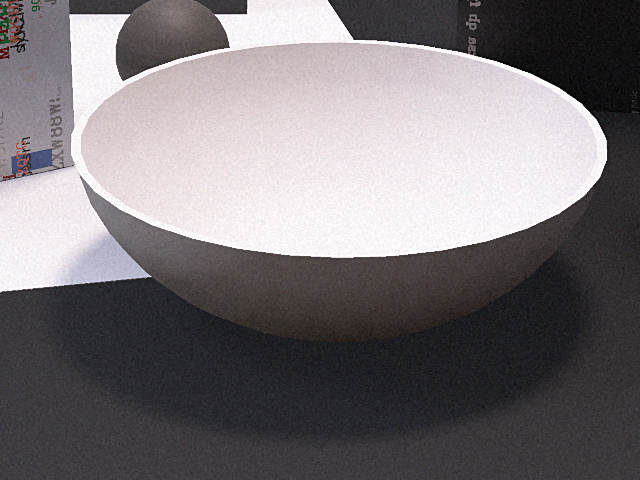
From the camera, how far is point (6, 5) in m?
0.772

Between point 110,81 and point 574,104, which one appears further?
point 110,81

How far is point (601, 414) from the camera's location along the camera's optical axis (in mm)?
660

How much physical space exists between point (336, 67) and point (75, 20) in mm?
194

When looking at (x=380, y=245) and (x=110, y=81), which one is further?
(x=110, y=81)

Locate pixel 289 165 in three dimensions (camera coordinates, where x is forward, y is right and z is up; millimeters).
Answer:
(774, -10, 25)

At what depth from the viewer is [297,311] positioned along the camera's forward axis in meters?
0.654

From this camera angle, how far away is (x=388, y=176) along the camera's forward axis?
0.772m

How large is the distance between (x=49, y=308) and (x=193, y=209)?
64 millimetres

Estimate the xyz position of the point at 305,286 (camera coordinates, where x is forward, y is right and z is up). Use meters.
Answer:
(0.642, -0.004, -0.013)

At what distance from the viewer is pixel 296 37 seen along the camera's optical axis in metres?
0.925

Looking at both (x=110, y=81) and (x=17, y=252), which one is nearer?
(x=17, y=252)

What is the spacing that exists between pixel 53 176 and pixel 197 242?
172 millimetres

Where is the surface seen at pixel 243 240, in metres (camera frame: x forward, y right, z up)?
(0.748, -0.025, 0.000)

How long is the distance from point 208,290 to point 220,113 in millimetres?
125

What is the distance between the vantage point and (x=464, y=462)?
63.6 centimetres

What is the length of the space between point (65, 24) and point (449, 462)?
23.7 centimetres

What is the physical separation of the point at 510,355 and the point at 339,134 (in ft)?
0.408

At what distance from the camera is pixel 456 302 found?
0.662m

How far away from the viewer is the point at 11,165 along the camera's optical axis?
2.616 ft

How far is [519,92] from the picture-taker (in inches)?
29.73
